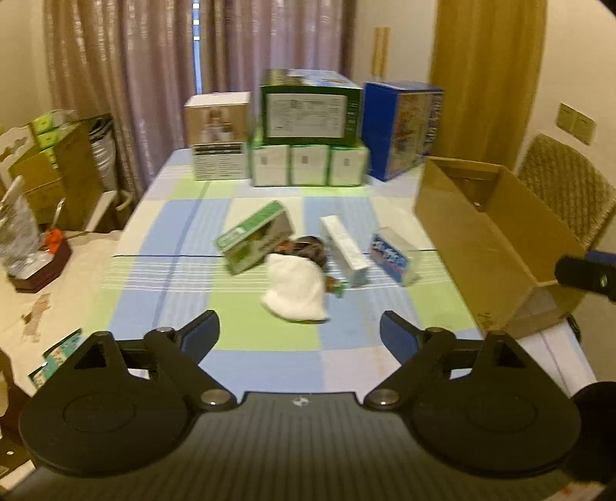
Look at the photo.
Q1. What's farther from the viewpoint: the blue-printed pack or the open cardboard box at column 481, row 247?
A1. the blue-printed pack

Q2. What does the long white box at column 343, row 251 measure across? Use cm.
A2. 4.3 cm

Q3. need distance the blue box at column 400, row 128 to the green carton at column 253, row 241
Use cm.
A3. 43.2 cm

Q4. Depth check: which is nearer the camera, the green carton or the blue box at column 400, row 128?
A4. the green carton

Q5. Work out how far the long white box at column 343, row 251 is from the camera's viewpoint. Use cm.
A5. 42.2 cm

